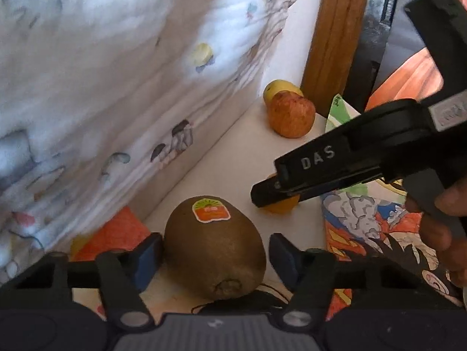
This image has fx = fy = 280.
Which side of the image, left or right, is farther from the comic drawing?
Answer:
left
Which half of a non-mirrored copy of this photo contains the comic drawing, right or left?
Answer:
right
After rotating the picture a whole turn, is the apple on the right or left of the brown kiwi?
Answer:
right
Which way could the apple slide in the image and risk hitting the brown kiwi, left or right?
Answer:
left
